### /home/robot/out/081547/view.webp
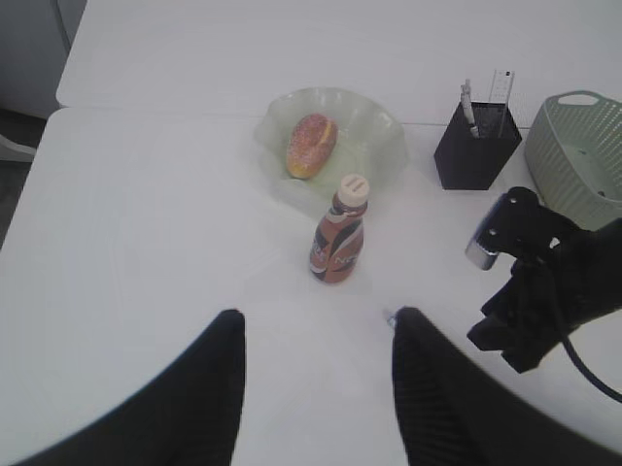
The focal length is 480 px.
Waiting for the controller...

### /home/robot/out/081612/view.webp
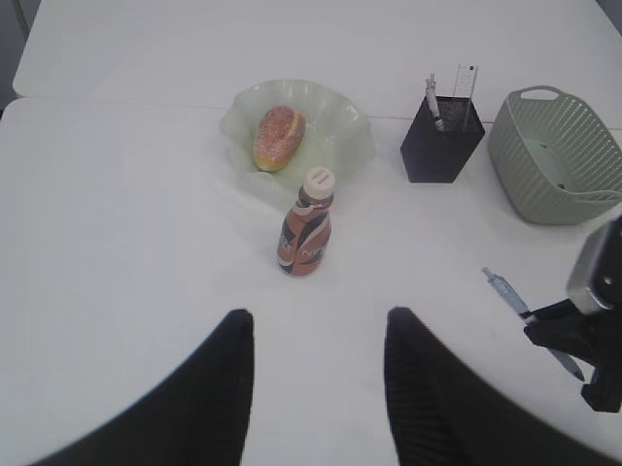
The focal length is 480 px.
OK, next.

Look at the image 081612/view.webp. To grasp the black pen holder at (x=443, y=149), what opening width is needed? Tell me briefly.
The black pen holder at (x=443, y=149) has a width of 95mm.
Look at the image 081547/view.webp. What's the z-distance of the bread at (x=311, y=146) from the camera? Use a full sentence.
As far as I can tell, the bread at (x=311, y=146) is 660mm from the camera.
